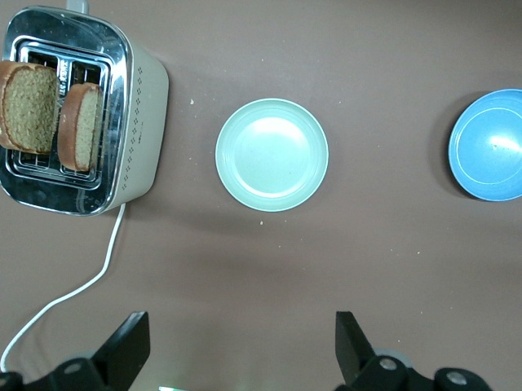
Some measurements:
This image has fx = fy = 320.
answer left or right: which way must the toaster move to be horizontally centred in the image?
right
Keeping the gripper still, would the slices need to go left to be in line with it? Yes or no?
no
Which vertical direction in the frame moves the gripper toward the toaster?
up
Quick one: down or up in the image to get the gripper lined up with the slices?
up
